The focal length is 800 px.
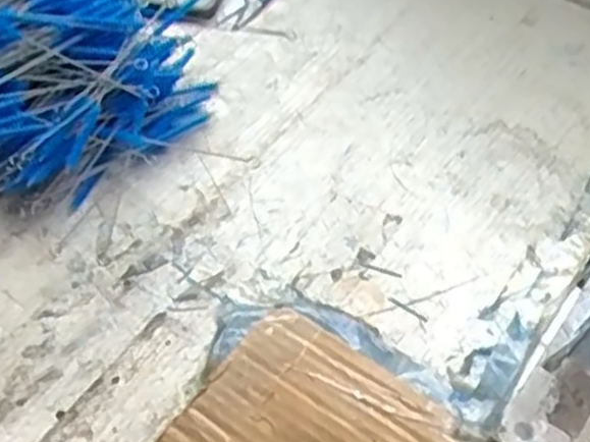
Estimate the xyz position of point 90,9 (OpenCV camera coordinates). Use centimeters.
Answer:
(-12.6, -13.0, 50.2)

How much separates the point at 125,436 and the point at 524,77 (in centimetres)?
36.1

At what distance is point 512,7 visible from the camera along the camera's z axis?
61.4 cm

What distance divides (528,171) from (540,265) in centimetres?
7.5

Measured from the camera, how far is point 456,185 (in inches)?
19.80

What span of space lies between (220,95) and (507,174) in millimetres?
199

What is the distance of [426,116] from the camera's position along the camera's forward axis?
54.0 centimetres

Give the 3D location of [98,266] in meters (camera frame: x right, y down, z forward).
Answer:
(-0.113, 0.026, 0.464)

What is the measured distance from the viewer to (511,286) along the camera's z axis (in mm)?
450

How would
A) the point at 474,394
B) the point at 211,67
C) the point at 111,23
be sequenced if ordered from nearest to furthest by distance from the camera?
the point at 474,394 < the point at 111,23 < the point at 211,67

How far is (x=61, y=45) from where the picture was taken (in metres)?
0.494

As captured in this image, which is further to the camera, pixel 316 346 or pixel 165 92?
pixel 165 92

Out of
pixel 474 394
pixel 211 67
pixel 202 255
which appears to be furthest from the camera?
pixel 211 67

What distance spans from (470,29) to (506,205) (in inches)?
6.73

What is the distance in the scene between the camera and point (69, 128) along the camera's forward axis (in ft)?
1.588

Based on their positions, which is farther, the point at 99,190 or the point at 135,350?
the point at 99,190

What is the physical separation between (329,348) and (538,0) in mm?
355

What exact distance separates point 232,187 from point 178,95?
8.0 cm

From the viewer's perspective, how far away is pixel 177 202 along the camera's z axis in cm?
49.2

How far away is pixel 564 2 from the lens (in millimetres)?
619

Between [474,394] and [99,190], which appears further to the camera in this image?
[99,190]

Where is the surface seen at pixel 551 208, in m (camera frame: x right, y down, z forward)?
(0.157, -0.008, 0.486)

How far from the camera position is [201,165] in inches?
20.06
